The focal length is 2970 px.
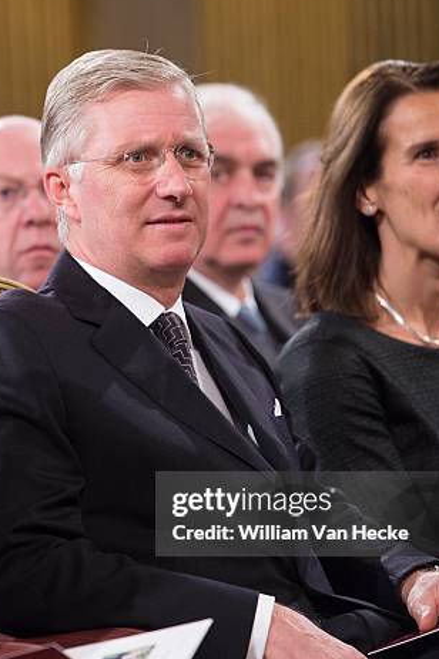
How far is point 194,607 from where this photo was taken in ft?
14.2

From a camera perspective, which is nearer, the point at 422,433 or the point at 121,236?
the point at 121,236

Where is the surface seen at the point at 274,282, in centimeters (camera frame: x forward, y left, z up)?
(1215, -22, 19)

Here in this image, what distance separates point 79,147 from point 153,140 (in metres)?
0.12

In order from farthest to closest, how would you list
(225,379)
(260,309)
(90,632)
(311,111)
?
1. (311,111)
2. (260,309)
3. (225,379)
4. (90,632)

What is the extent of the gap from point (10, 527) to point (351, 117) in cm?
219

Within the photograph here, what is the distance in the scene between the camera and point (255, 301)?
842 centimetres

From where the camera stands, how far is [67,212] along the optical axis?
4984 millimetres

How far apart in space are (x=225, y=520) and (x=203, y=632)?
1324mm

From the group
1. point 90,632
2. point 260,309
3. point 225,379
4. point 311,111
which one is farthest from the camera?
point 311,111

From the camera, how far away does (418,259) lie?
6287 millimetres

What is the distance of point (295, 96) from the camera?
610 inches

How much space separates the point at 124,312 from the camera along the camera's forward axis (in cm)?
477

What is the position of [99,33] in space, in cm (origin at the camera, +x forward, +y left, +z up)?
(1435, 58, 143)

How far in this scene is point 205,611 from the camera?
4327 millimetres

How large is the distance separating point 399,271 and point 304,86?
9267 mm

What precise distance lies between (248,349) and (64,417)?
1.09 metres

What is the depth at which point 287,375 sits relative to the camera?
5.87m

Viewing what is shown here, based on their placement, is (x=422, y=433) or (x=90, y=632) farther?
(x=422, y=433)

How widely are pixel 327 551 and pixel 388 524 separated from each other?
0.18 metres

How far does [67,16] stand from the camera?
14.2m

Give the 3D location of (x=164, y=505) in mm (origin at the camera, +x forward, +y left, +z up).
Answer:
(4540, 84, -270)
